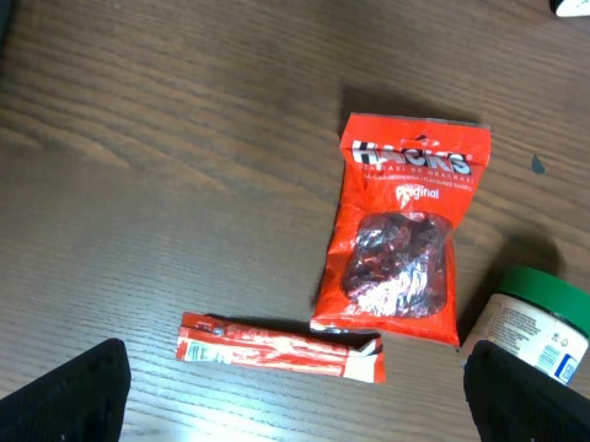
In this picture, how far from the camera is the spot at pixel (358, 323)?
Roughly 28.3 cm

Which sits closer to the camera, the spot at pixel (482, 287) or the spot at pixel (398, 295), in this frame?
The spot at pixel (398, 295)

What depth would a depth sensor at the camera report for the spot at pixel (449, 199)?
Roughly 27.9 cm

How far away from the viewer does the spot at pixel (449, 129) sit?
Roughly 28.6 cm

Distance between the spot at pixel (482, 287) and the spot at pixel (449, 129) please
Roughly 13.1 cm

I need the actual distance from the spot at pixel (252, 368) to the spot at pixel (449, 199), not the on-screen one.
Roughly 18.8 cm

